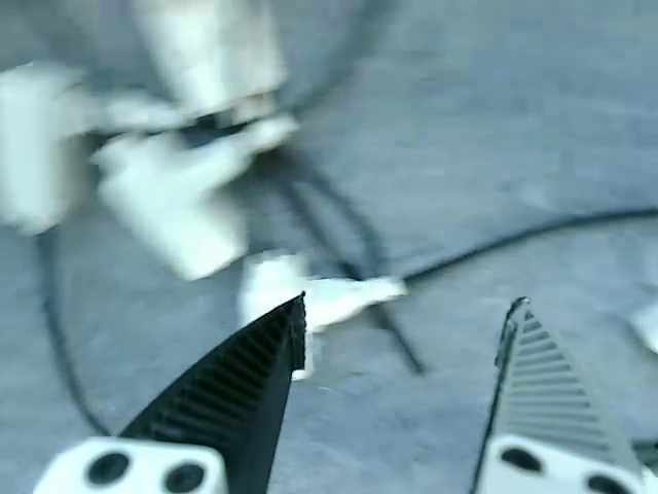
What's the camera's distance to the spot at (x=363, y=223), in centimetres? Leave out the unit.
19.8
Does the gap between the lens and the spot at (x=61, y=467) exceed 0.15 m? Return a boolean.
false
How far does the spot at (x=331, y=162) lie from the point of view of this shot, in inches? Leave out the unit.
7.3
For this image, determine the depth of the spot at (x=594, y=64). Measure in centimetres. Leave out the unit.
16.7
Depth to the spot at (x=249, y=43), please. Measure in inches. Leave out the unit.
5.8
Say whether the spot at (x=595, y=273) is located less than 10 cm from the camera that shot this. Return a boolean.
false
